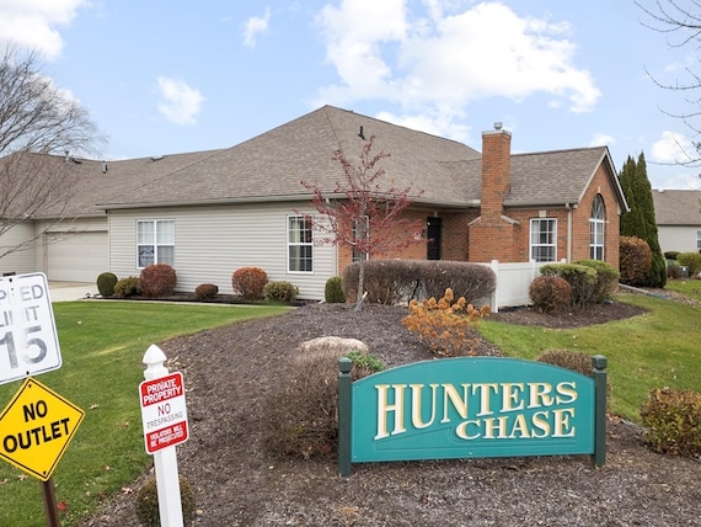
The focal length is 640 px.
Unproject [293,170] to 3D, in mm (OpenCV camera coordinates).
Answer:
(-1728, -2813, 19388)

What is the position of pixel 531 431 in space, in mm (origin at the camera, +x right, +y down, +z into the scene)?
(1505, 1392, 5227)

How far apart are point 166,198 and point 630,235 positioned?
715 inches

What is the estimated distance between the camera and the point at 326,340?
776 centimetres

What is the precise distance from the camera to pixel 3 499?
6.09 meters

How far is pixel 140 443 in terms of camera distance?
6924mm

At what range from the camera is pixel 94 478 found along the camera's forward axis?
20.3 ft

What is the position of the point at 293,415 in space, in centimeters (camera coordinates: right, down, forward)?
(-49, 131, 549)

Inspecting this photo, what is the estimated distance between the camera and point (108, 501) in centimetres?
573

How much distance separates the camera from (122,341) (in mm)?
12468

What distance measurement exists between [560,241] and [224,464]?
1592 cm

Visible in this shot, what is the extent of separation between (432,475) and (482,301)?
858cm

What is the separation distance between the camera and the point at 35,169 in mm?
15729

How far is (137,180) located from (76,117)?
13.8 metres

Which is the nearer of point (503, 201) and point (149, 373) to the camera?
point (149, 373)

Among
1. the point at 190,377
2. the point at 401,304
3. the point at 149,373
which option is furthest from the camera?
the point at 401,304

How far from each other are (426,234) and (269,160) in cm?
563

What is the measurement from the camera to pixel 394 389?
5.05 metres

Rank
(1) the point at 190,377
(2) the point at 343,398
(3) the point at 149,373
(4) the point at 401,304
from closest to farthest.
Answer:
1. (3) the point at 149,373
2. (2) the point at 343,398
3. (1) the point at 190,377
4. (4) the point at 401,304

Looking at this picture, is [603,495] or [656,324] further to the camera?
[656,324]

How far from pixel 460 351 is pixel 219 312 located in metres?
9.03

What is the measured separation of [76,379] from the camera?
9.80 metres

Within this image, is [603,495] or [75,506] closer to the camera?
[603,495]
